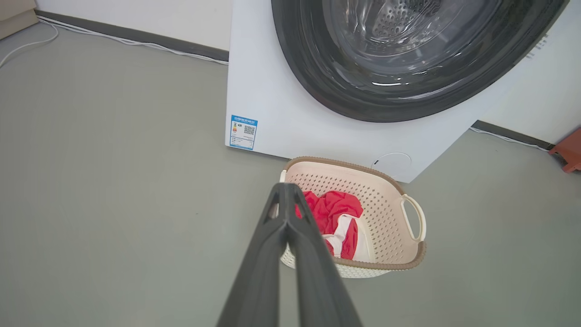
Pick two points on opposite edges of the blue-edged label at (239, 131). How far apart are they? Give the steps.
Physical size ≈ 6.7 cm
Endpoints: (230, 130), (255, 135)
Size in pixels = √((255 − 230)² + (135 − 130)²) = 25 px
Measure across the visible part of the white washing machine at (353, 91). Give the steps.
Physical size ≈ 61.7 cm
Endpoints: (227, 91), (505, 91)
Size in pixels = 505 − 227 = 278 px
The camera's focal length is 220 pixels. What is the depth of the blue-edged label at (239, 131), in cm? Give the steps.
Distance from the camera = focal length × physical size ÷ size in pixels = 220 × 6.7 ÷ 25 = 59.0 cm
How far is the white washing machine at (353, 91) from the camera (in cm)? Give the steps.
Distance from the camera = focal length × physical size ÷ size in pixels = 220 × 61.7 ÷ 278 = 48.8 cm
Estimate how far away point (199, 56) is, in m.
0.970
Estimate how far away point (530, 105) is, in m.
1.002
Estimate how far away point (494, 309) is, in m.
0.517
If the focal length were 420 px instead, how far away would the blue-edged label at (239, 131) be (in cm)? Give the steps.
Distance from the camera = focal length × physical size ÷ size in pixels = 420 × 6.7 ÷ 25 = 112.6 cm
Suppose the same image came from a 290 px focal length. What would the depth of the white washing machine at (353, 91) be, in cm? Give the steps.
Distance from the camera = focal length × physical size ÷ size in pixels = 290 × 61.7 ÷ 278 = 64.4 cm
